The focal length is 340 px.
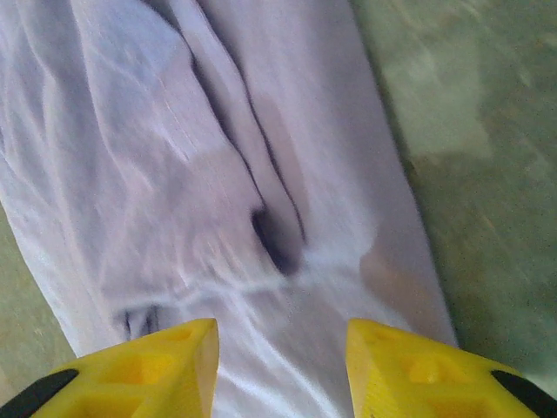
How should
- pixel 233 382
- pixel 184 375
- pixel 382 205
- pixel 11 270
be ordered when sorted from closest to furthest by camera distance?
pixel 184 375 → pixel 382 205 → pixel 233 382 → pixel 11 270

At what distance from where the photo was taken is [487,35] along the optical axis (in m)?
0.062

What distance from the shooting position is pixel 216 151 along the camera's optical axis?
0.107 metres

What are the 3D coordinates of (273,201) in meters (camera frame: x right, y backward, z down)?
(-0.003, -0.104, -0.001)

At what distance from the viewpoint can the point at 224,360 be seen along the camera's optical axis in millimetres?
145

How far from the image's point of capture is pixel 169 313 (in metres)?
0.143

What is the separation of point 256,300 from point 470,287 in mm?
66

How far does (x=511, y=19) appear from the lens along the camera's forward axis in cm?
6.0

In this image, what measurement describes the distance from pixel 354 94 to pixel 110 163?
102 mm

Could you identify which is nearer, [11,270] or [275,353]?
[275,353]

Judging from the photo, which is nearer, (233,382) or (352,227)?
(352,227)

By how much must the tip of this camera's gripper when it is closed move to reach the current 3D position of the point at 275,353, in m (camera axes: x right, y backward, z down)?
(-0.003, -0.029, 0.018)

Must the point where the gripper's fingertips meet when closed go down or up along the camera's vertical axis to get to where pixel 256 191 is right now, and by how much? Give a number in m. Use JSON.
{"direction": "up", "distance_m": 0.040}

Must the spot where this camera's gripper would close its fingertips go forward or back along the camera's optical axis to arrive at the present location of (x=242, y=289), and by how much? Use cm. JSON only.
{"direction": "forward", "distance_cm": 2.1}

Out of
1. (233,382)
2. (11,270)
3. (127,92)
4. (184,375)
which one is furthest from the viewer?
(11,270)

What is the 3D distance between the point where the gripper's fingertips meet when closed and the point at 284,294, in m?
0.020

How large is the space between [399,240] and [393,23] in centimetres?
4.9

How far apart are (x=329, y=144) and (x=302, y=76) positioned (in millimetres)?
19

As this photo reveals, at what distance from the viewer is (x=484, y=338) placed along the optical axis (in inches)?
3.17

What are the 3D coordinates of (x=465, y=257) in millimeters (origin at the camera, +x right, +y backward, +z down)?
(42, -77, 12)

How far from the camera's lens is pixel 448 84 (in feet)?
0.224

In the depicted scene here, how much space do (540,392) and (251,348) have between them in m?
0.095

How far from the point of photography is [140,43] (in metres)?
0.107

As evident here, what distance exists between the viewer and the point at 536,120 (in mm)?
62

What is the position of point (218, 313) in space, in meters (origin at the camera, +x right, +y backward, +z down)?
(-0.024, -0.131, 0.041)

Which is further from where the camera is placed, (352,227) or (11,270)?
(11,270)

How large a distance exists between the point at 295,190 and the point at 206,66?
0.150 feet
